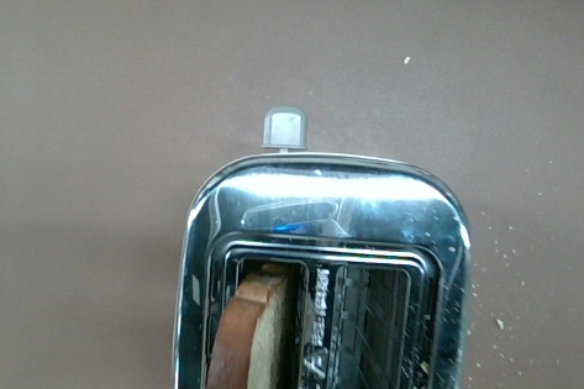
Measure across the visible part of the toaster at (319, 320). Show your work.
True size ≈ 15.0 cm
Endpoints: (176, 313), (465, 328)
Size in pixels = √((465 − 176)² + (328 − 313)²) = 289 px
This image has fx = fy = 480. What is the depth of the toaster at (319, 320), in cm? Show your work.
Depth = focal length × true size / size in pixels = 480 × 15.0 / 289 = 24.9 cm
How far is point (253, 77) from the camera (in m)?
0.41
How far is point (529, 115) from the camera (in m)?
0.40
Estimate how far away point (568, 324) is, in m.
0.41
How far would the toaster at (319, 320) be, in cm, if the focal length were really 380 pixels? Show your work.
Depth = focal length × true size / size in pixels = 380 × 15.0 / 289 = 19.7 cm
